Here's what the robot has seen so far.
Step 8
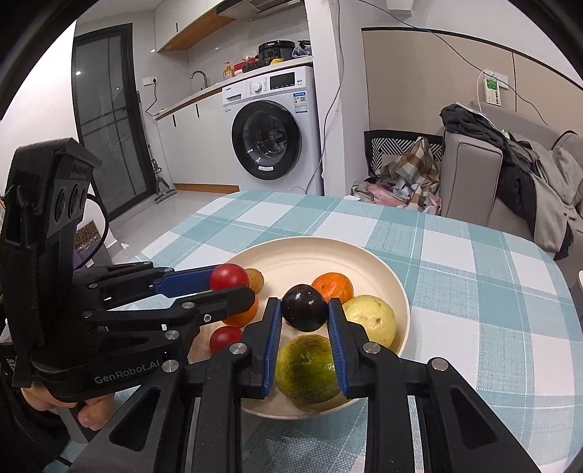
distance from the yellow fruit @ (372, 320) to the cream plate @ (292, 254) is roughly 14.6 cm
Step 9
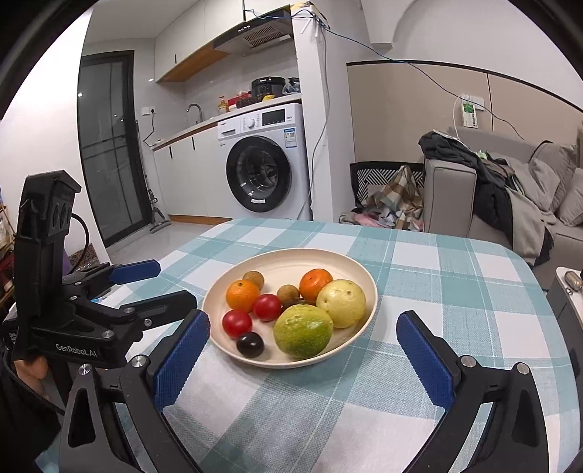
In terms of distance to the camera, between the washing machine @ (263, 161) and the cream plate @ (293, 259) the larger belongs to the washing machine.
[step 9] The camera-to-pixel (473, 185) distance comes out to 62.9 cm.
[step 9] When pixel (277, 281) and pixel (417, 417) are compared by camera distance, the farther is pixel (277, 281).
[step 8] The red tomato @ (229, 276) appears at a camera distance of 15.0 cm.
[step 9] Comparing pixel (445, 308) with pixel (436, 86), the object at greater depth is pixel (436, 86).
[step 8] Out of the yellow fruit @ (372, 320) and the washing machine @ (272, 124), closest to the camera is the yellow fruit.
